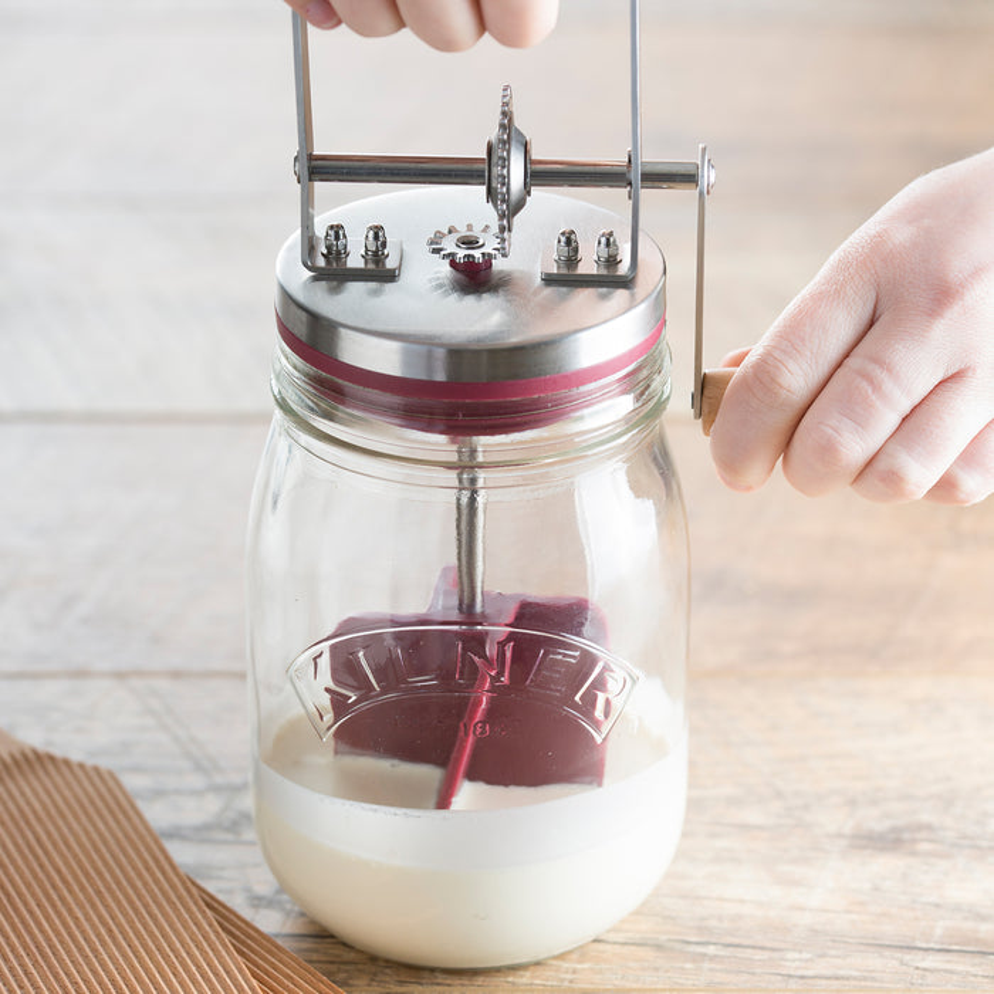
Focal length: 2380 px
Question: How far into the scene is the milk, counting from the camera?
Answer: About 59.6 cm

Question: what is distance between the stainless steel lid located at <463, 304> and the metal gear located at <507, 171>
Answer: About 3.3 cm

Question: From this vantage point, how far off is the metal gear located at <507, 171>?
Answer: About 56.1 cm

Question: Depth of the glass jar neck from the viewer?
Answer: About 55.9 cm

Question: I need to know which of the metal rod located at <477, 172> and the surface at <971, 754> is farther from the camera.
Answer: The surface at <971, 754>

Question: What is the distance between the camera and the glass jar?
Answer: About 60.6 cm

